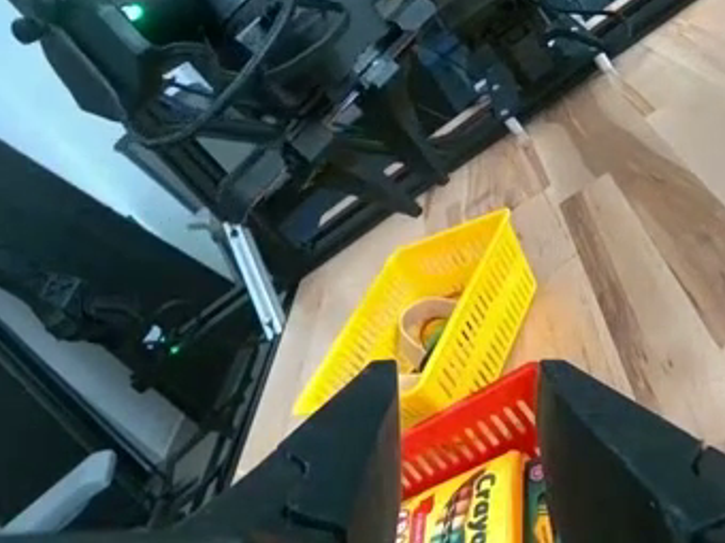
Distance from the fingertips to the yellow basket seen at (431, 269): 15.2 inches.
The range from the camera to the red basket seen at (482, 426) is 12.1 inches.
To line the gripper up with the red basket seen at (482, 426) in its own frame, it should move 0.7 inches right and 4.6 inches down.
